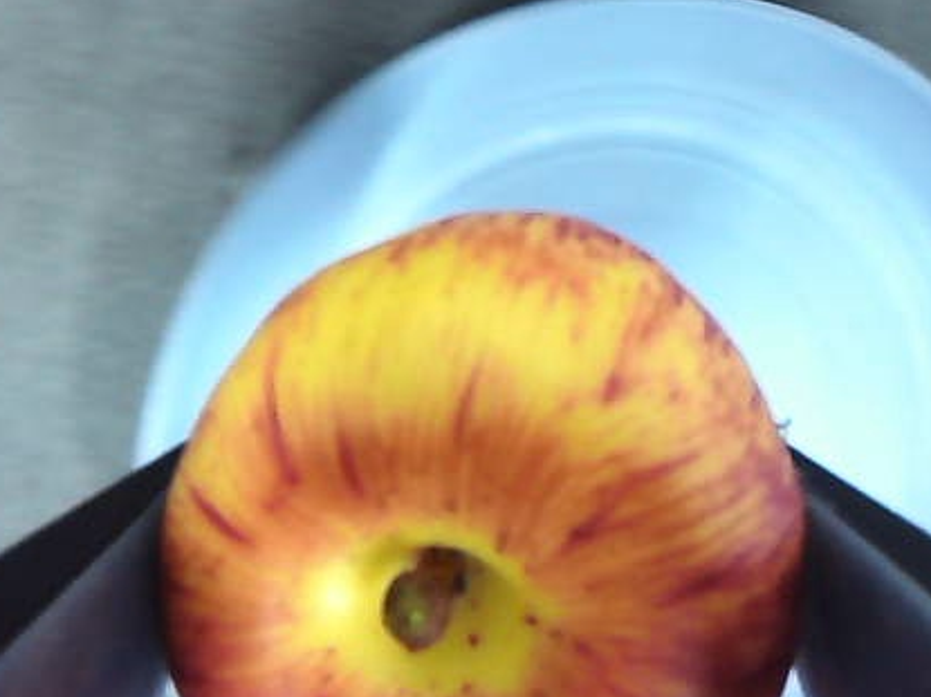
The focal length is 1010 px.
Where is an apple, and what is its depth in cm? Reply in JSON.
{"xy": [483, 489], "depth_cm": 9.1}
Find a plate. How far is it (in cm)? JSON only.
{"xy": [878, 263], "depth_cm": 23.4}
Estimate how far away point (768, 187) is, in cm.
22.8
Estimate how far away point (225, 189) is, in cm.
20.8
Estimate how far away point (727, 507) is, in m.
0.093
